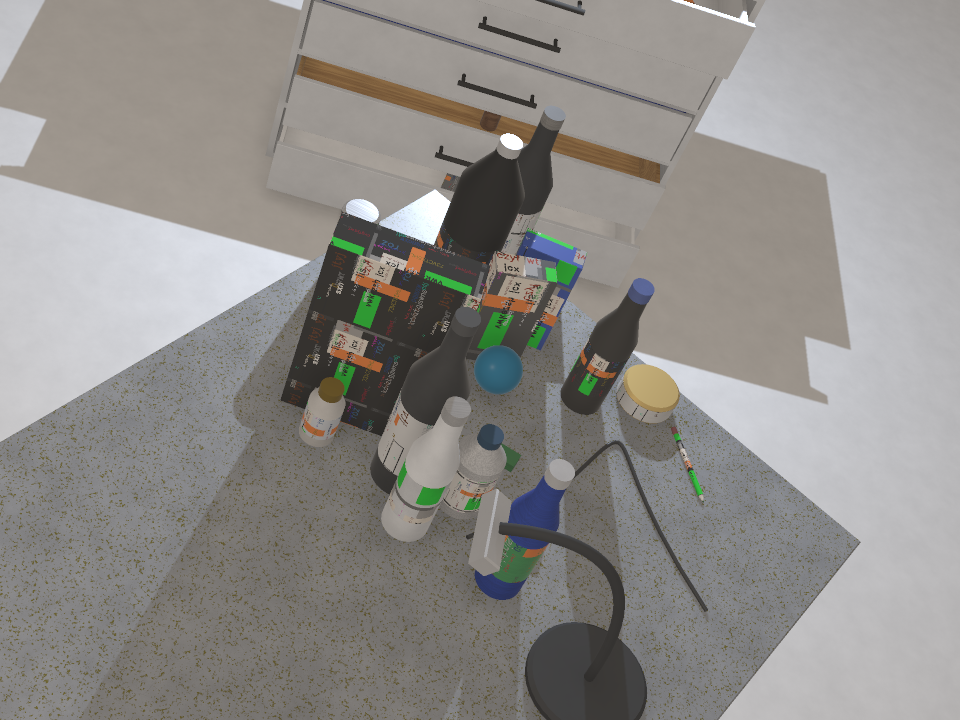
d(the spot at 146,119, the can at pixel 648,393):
1.52 m
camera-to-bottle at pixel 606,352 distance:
1.78 m
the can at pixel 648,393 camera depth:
1.89 m
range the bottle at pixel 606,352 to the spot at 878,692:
1.13 m
